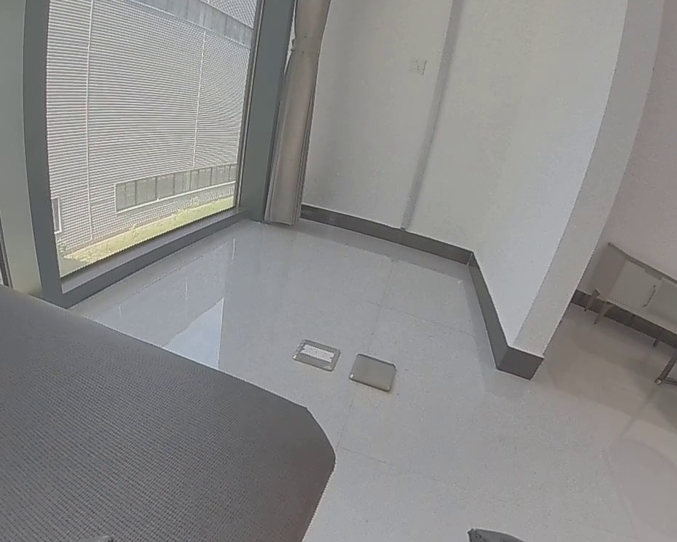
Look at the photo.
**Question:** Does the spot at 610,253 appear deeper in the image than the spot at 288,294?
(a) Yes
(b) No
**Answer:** a

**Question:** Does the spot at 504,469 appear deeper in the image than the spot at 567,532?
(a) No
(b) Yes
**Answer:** b

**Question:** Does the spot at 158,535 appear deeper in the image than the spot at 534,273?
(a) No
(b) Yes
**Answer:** a

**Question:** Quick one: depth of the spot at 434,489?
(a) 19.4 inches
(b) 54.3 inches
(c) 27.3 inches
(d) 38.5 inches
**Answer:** c

